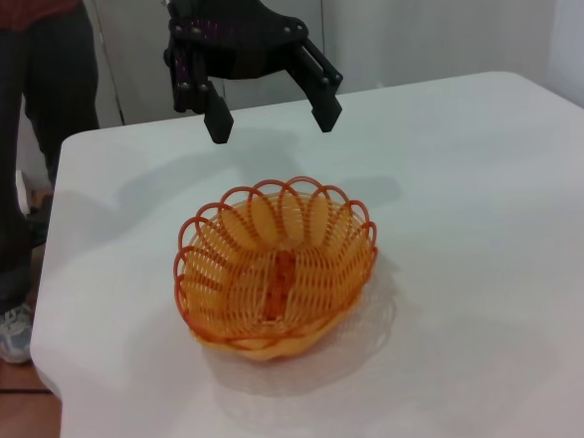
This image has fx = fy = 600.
1. farther from camera: pixel x=565, y=96 than pixel x=38, y=110? True or false?
false
2. Measure the straight-line distance from pixel x=38, y=110 to pixel x=82, y=50. I need it in m. Reply in plain English.
Pixel x=38, y=110 and pixel x=82, y=50 sit about 0.2 m from each other.
3. Which one is closer to the lens, pixel x=82, y=50 or pixel x=117, y=211, in this image? Reply in plain English.
Checking pixel x=82, y=50 against pixel x=117, y=211, the one with less depth is pixel x=117, y=211.
4. Any idea how far pixel x=420, y=110 is from pixel x=1, y=151, in m? Reply in plain English.
The straight-line distance between pixel x=420, y=110 and pixel x=1, y=151 is 0.9 m.
5. What's the spatial distance between pixel x=117, y=211 and pixel x=0, y=159, in m? Reply in plain English.
The real-world distance between pixel x=117, y=211 and pixel x=0, y=159 is approximately 0.9 m.
